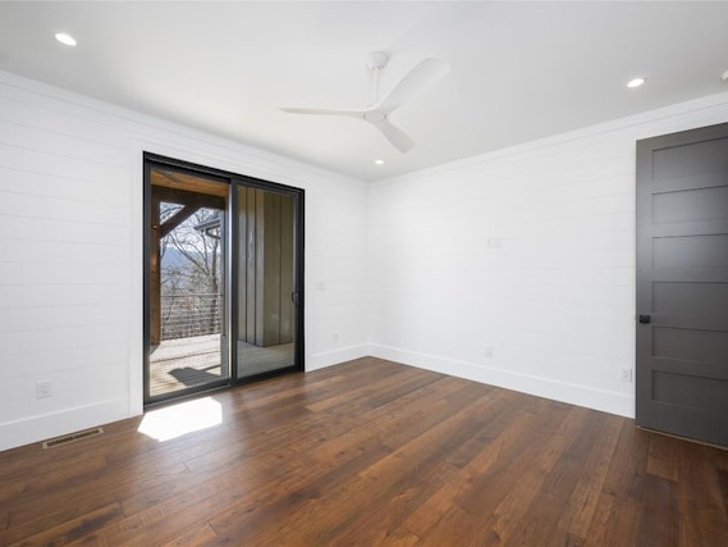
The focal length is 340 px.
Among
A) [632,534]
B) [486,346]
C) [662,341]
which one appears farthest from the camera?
[486,346]

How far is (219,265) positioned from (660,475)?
435cm

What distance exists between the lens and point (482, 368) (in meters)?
4.03

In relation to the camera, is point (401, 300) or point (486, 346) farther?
point (401, 300)

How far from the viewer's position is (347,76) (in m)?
2.52

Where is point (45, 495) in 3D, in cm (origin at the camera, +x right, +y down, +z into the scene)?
(-190, 133, 214)

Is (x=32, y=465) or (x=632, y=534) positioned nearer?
(x=632, y=534)

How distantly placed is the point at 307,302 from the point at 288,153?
1.93 metres

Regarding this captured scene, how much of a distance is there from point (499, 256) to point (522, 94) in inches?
70.3

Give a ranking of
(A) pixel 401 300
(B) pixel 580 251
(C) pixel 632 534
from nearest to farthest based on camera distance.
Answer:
(C) pixel 632 534 → (B) pixel 580 251 → (A) pixel 401 300

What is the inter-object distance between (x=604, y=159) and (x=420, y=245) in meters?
2.32

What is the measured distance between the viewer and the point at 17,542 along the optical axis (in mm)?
1771

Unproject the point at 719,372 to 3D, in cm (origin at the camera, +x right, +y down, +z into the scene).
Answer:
(278, 77, 251)

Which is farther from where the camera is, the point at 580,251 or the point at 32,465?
the point at 580,251

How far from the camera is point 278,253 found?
5133 mm

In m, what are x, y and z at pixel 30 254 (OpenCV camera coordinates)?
(-2.56, -0.15, 2.76)

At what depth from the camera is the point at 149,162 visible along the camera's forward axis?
3.39 m

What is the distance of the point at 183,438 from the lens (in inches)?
110

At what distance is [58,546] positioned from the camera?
1737mm

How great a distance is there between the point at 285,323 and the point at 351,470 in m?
3.00

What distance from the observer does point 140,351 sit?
3.27 m

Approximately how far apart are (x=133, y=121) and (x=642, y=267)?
15.5ft

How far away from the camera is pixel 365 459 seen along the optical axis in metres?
2.45
